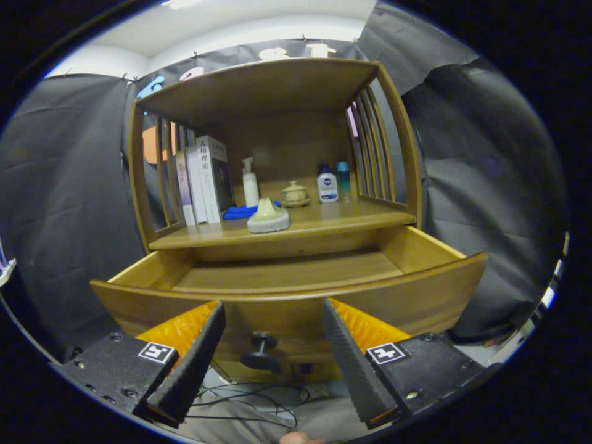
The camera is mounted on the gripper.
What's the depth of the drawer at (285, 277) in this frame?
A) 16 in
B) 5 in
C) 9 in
A)
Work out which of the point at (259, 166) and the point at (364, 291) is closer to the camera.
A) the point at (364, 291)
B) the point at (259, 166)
A)
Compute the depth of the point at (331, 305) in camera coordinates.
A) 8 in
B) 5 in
B)
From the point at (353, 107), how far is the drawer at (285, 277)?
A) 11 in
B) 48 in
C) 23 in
C)
